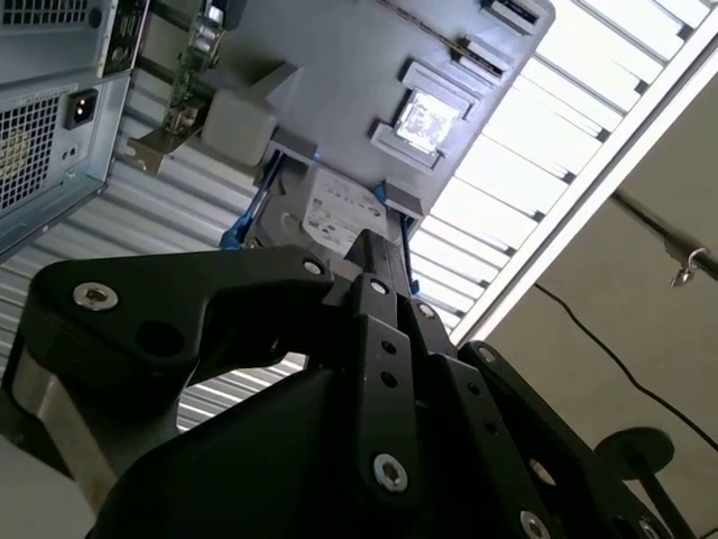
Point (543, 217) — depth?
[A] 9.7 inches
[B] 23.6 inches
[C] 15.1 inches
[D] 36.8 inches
[C] 15.1 inches
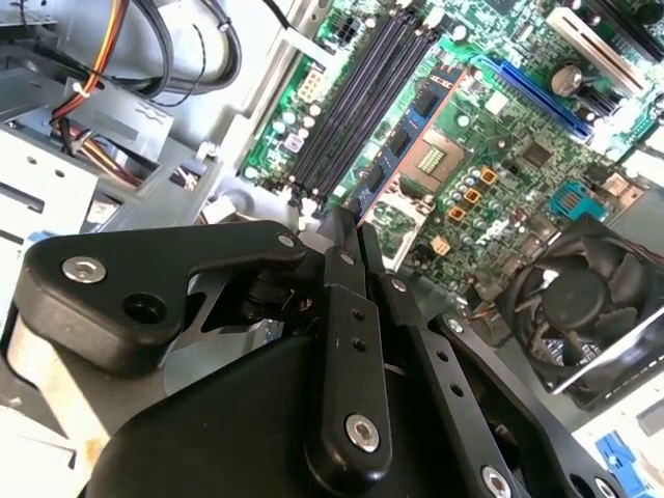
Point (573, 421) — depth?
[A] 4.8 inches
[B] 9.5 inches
[B] 9.5 inches
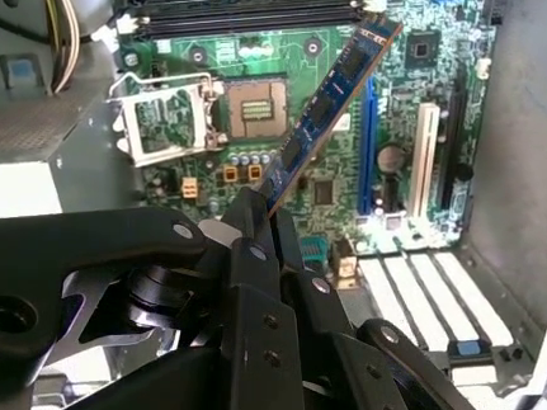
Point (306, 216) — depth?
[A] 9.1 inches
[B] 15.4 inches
[B] 15.4 inches
